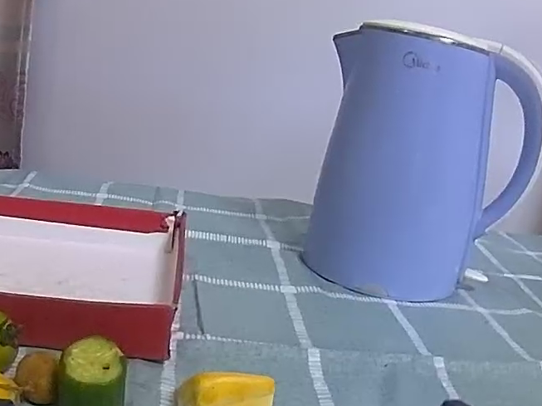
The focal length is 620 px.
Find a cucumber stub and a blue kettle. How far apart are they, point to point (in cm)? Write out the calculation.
Cucumber stub: pixel (92, 367), depth ~ 28.3 cm
Blue kettle: pixel (397, 206), depth ~ 50.0 cm
Gap across the image ~ 22.5 cm
Depth gap = 50.0 - 28.3 = 21.7 cm
Straight-line distance = sqrt(gap across the image**2 + depth gap**2) = sqrt(22.5**2 + 21.7**2) = 31.3 cm
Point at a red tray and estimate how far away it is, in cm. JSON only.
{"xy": [70, 270], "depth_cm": 46.1}
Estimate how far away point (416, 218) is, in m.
0.501
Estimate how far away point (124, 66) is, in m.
1.335
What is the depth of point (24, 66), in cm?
136.3
